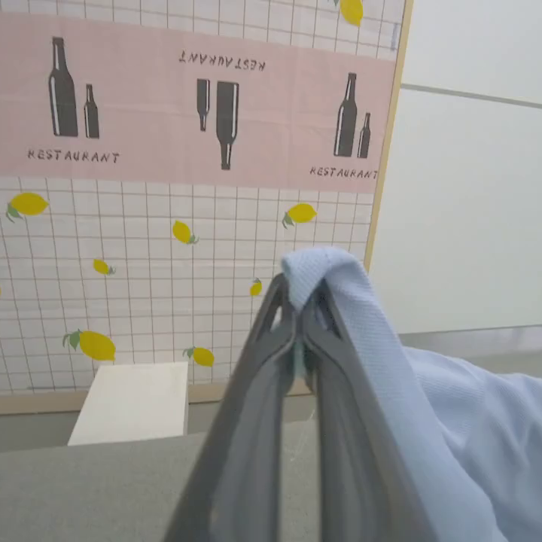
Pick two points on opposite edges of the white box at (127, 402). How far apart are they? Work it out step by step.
Real size ≈ 22.8 cm
Endpoints: (83, 404), (188, 400)
Apparent size = sqrt((188 - 83)^2 + (404 - 400)^2) = 105 px
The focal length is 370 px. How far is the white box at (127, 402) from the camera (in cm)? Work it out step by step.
Depth = focal length * real size / apparent size = 370 * 22.8 / 105 = 80.3 cm
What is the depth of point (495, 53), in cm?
103.4
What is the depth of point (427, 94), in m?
1.032
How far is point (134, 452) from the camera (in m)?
0.461
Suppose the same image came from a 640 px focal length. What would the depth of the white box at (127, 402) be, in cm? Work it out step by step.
Depth = focal length * real size / apparent size = 640 * 22.8 / 105 = 139.0 cm
